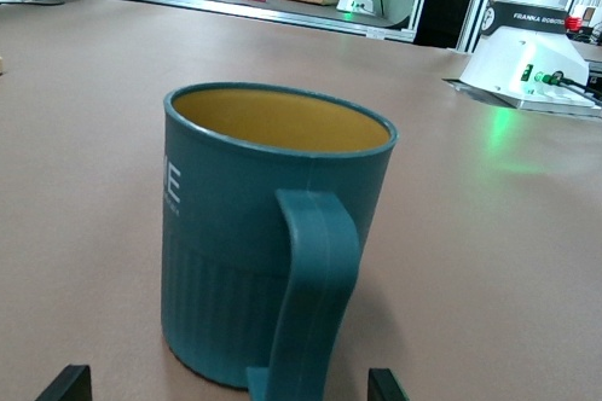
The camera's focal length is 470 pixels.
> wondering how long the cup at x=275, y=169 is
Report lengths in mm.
It's 117 mm long.
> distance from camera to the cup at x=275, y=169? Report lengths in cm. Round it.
Looks like 13 cm.
